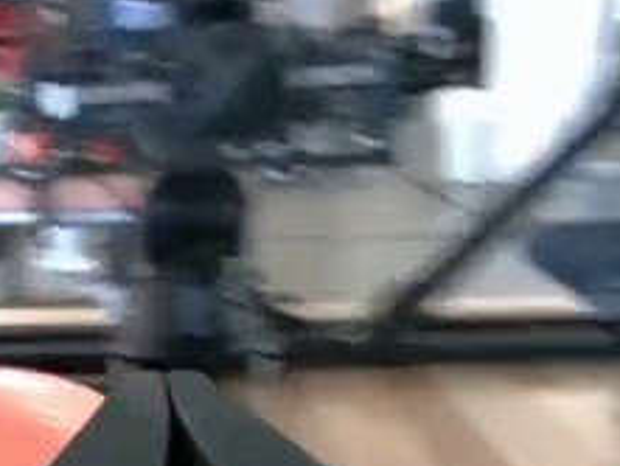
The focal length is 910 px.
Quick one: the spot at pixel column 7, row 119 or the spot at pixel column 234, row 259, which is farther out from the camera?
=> The spot at pixel column 7, row 119.
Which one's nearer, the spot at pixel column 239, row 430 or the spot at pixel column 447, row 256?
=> The spot at pixel column 239, row 430.
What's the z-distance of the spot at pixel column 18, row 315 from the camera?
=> 80.8 centimetres.
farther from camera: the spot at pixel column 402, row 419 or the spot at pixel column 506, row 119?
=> The spot at pixel column 506, row 119.
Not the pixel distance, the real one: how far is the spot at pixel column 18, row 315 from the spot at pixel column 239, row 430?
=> 76.8 centimetres.
